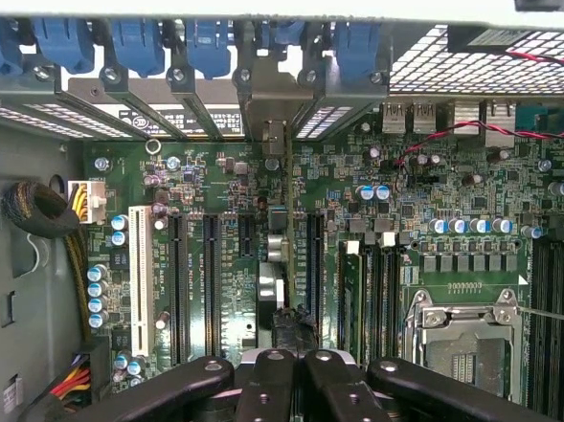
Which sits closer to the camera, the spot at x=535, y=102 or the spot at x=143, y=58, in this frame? spot at x=143, y=58
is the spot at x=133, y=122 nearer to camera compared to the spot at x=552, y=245 yep
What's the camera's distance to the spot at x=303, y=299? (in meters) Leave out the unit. 0.230
